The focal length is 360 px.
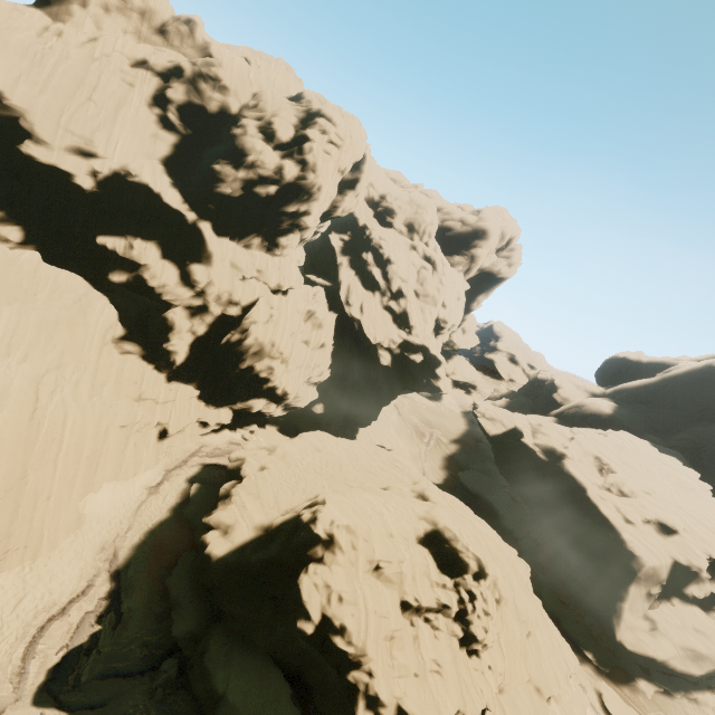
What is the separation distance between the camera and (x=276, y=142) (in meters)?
36.8

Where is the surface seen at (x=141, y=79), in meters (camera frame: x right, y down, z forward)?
(-21.58, -27.71, 35.69)

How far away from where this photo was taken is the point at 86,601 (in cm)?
2103

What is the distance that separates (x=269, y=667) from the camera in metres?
19.6

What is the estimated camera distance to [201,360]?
36562mm

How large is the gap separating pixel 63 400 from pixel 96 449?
5229 millimetres

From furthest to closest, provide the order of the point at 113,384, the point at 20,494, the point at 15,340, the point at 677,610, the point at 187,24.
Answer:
the point at 187,24 > the point at 677,610 > the point at 113,384 > the point at 15,340 > the point at 20,494

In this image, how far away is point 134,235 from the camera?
112 ft

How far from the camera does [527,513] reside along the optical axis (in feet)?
184

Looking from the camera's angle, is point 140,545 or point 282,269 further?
point 282,269

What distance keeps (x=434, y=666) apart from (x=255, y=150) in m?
42.6

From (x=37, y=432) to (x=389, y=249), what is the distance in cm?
5103

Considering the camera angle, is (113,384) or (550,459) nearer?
(113,384)

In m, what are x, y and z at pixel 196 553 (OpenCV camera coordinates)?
(-11.30, 13.73, 25.03)

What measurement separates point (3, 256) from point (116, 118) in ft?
57.6

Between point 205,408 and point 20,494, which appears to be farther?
point 205,408

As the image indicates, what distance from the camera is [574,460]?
4766cm

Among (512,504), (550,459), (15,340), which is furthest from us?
(512,504)

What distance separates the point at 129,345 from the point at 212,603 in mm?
23439

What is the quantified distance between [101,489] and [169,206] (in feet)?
83.8

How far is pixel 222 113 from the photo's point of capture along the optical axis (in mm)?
38000

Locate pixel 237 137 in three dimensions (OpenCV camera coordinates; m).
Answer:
(-12.15, -22.20, 36.16)

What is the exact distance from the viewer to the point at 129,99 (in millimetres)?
34844
